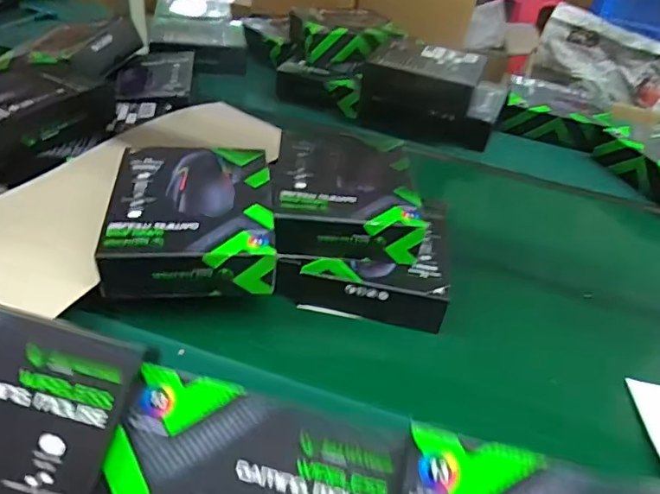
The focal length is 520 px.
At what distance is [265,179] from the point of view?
0.560 meters

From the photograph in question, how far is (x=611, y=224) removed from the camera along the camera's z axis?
0.923m

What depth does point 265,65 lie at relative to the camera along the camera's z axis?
38.42 inches

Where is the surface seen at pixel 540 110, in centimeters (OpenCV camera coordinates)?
(35.9, -23.3, 89.3)

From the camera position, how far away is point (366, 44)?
949mm

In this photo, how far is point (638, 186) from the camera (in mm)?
836

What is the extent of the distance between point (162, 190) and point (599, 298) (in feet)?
2.714

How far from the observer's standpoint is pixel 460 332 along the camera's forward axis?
1.108 meters

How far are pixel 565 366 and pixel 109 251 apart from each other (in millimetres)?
890

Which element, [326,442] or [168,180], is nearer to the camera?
[326,442]

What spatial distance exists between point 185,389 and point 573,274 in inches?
34.66

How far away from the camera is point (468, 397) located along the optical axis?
1071 millimetres

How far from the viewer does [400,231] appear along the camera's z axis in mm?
535

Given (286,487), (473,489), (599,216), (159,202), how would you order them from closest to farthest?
1. (473,489)
2. (286,487)
3. (159,202)
4. (599,216)

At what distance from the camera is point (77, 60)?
75.1 cm

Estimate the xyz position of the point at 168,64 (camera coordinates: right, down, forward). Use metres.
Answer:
(-0.265, -0.300, 0.854)

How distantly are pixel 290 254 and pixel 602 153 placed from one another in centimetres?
60.6

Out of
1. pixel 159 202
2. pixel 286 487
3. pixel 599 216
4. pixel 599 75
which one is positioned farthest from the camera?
pixel 599 75

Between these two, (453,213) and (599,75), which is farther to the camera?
(599,75)

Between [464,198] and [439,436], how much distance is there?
86.1 cm

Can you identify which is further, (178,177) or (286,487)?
(178,177)

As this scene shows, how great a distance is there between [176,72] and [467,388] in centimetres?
82.2

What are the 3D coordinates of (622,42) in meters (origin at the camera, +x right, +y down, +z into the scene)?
(0.808, -0.566, 1.443)
